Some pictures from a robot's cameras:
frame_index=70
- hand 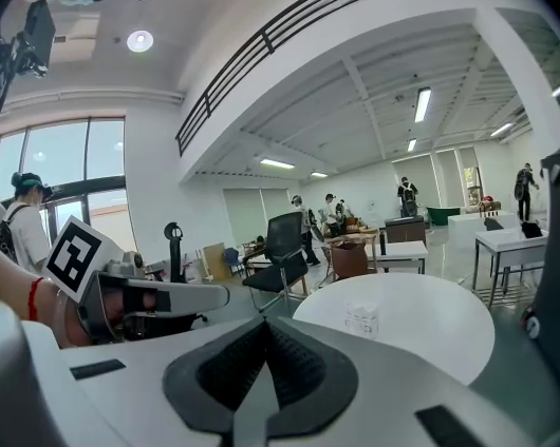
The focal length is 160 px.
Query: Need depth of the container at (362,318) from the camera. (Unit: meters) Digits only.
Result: 0.26
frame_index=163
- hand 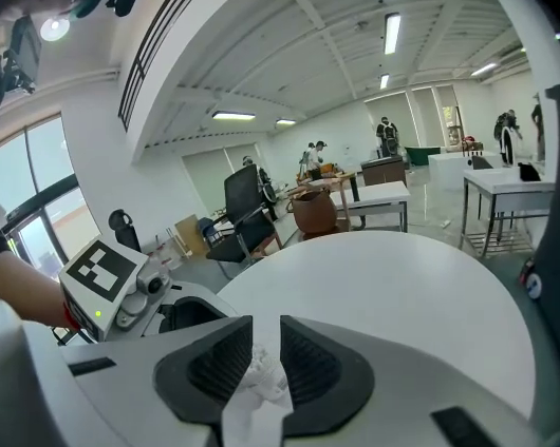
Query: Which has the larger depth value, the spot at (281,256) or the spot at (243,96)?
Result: spot at (243,96)
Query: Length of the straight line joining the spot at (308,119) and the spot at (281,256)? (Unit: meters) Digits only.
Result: 6.06
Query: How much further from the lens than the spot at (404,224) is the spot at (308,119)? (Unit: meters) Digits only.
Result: 4.14
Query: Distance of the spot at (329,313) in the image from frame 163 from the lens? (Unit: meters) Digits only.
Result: 0.21
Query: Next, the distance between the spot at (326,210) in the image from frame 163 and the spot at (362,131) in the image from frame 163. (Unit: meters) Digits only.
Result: 5.25
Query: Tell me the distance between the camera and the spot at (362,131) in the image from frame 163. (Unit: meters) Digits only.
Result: 4.55
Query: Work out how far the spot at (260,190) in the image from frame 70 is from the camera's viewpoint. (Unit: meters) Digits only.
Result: 5.50
